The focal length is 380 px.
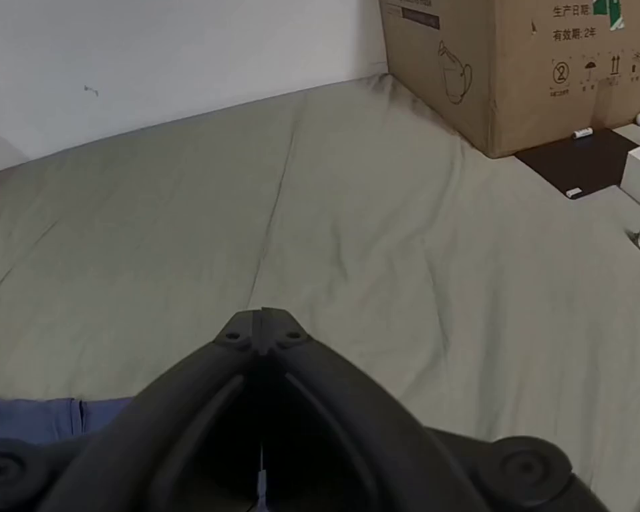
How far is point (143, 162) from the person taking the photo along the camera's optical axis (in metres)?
0.83

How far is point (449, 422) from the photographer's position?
1.070 feet

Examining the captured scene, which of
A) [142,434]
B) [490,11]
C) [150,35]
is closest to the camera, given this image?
[142,434]

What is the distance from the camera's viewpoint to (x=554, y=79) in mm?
541

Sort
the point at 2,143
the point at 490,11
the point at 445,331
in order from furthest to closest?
1. the point at 2,143
2. the point at 490,11
3. the point at 445,331

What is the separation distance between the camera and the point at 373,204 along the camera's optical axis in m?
0.58

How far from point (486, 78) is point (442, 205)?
0.24 m

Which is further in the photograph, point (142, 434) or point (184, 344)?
point (184, 344)

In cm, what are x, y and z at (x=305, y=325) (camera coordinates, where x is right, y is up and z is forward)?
(-1.5, -7.9, 42.8)

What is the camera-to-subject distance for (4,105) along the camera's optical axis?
88.0 centimetres

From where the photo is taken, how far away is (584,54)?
516mm

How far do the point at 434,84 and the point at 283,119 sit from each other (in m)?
0.38

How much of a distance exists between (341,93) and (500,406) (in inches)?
34.66

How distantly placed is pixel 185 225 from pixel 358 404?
0.58m

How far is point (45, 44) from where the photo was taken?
0.80 m

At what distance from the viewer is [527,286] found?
41.8cm

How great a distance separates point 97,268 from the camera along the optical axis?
54.2 centimetres

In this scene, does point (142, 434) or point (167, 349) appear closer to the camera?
point (142, 434)

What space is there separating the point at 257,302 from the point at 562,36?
0.64 m

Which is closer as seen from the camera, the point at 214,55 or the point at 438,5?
the point at 438,5

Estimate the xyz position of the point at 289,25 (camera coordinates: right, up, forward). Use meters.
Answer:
(-0.071, 0.648, 0.930)

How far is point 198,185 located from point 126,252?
0.671 ft

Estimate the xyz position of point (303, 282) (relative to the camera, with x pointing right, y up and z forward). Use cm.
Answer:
(-2.0, -3.3, 48.1)
